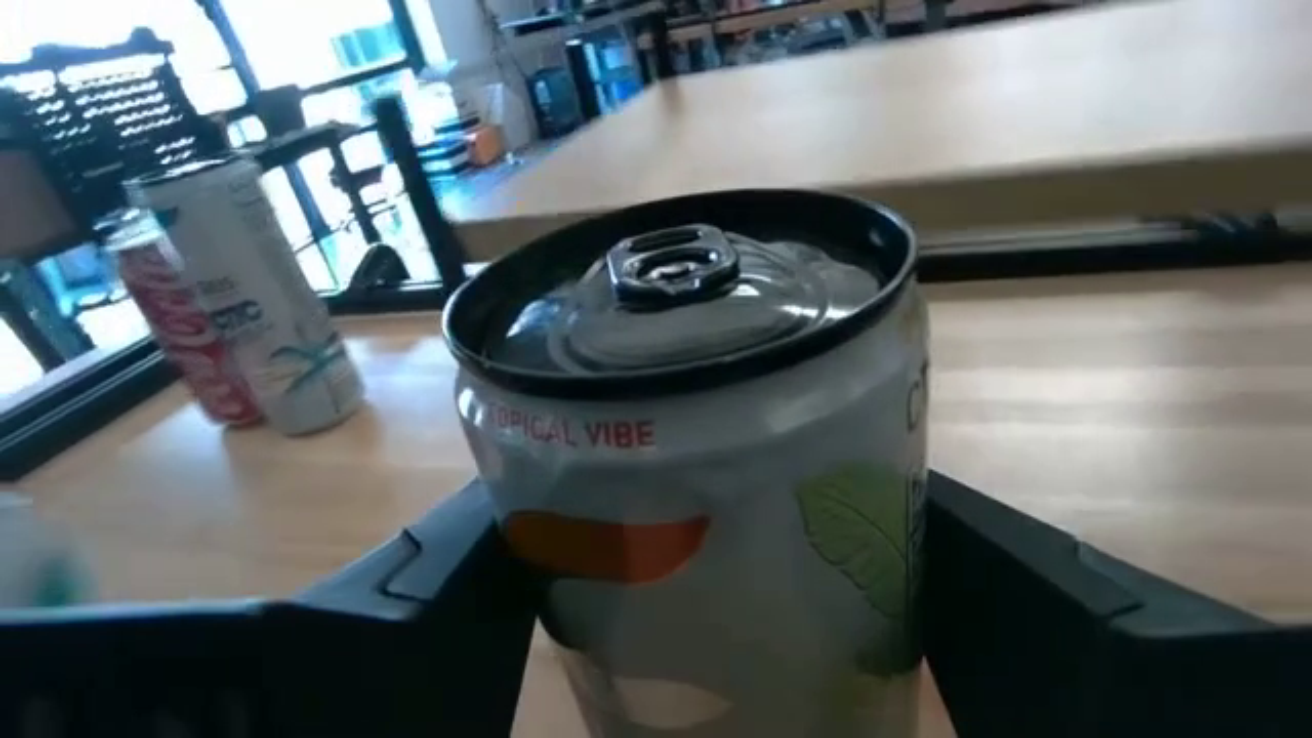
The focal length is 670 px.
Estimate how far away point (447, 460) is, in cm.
34.5
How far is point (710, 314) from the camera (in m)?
0.075
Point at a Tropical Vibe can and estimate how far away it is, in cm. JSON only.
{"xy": [687, 429], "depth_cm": 6.4}
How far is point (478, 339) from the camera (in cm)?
8.4
